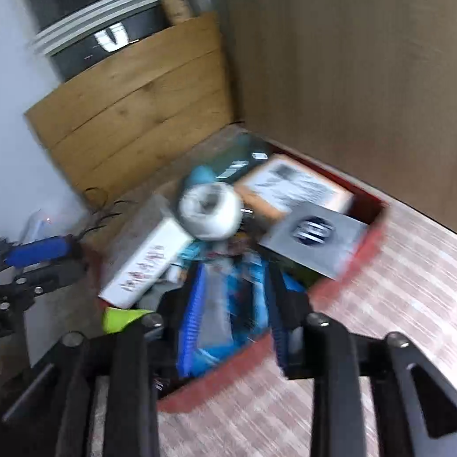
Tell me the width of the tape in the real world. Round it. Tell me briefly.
Around 7cm across.
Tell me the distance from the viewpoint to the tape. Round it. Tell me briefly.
About 27cm.
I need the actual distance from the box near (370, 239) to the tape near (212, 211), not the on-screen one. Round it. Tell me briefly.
Around 16cm.
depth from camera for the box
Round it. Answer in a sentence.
I'd estimate 24cm.
